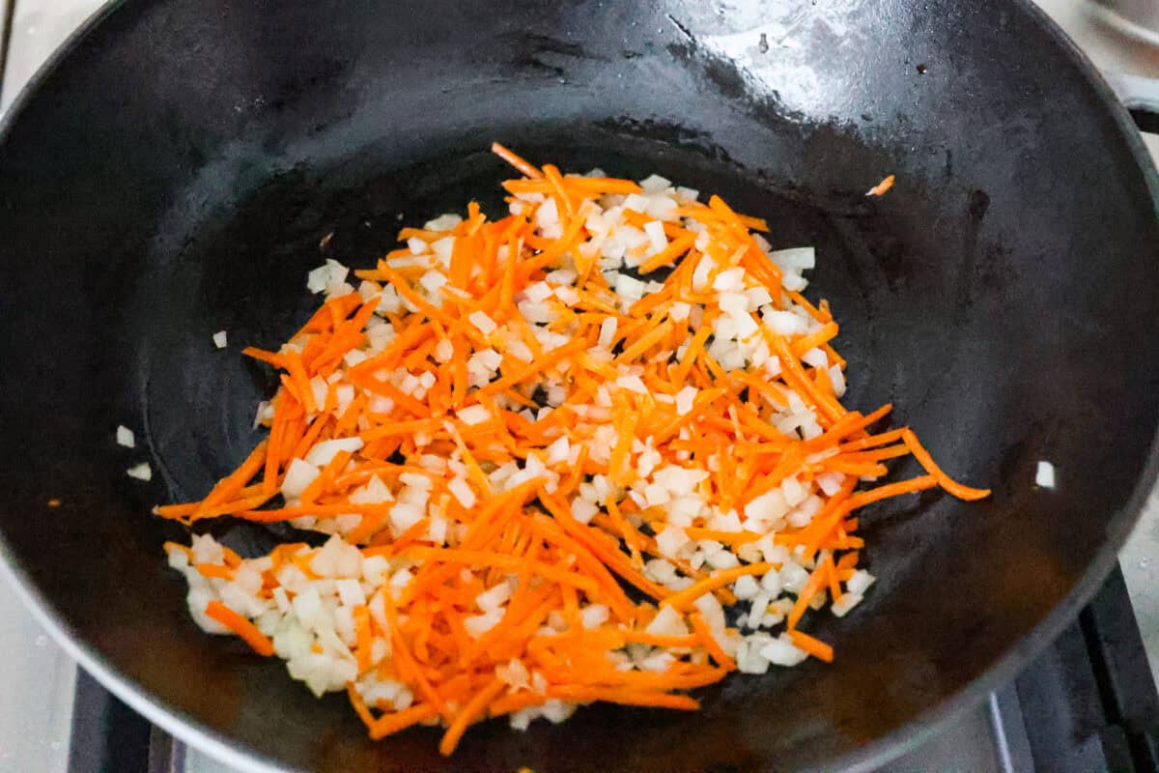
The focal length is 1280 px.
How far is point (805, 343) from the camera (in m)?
0.389
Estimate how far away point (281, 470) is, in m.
0.368
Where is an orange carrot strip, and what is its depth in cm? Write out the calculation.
Position in the image: (714, 585)
Edges: (661, 603), (775, 564)
Span in pixels = √((775 - 661)² + (603 - 564)²) = 120 px
True span ≈ 3.2 cm
Depth = focal length × true span / span in pixels = 1280 × 3.2 / 120 = 34.1 cm
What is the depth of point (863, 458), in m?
0.366
